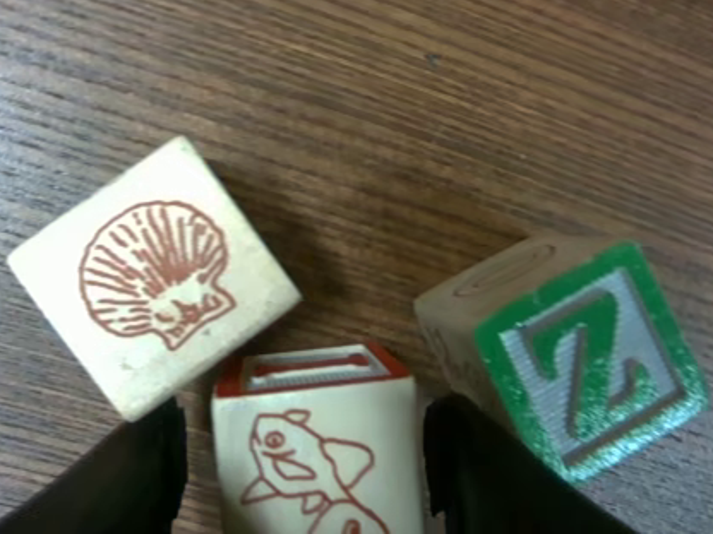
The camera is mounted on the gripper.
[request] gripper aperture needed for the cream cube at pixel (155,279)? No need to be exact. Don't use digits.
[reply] three centimetres
